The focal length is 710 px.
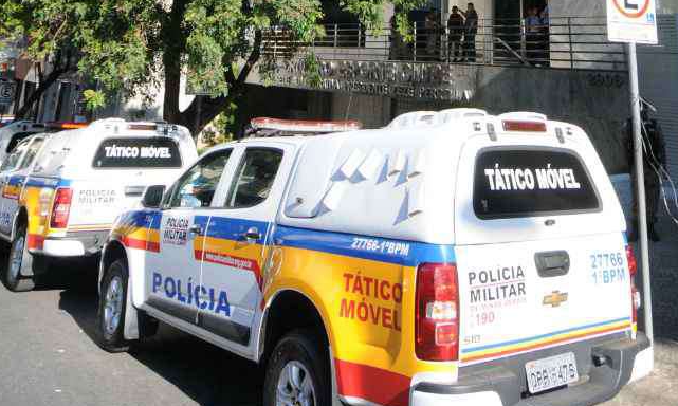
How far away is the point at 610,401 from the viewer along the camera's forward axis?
4.93 meters

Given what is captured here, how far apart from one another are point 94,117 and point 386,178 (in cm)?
2776

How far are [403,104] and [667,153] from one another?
865cm

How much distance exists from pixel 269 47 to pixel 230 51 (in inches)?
49.6

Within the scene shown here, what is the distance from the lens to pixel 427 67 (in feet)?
55.1

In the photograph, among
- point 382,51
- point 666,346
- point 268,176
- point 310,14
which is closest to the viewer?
point 268,176

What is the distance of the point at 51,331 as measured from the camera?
745 cm

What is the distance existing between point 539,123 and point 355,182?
1.16 m

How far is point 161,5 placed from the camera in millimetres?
12472

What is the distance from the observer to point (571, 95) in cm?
1408

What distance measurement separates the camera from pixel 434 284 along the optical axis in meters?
3.45

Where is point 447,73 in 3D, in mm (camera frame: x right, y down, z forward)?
(2488, -2958, 16256)

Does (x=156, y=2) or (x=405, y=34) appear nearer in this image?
(x=156, y=2)

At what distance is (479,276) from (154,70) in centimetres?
1063

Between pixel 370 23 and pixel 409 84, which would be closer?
pixel 370 23

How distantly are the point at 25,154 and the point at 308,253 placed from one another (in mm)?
7681

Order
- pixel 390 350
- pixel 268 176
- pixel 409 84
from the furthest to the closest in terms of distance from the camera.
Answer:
1. pixel 409 84
2. pixel 268 176
3. pixel 390 350

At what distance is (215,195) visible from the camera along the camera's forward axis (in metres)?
5.47

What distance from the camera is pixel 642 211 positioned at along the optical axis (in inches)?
213

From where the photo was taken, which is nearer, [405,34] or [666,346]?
[666,346]

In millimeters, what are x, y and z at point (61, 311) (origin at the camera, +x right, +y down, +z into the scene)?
(-3206, 1255, 8366)

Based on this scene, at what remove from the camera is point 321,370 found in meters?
3.95

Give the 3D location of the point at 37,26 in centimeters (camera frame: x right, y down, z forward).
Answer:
(-563, -329, 1354)
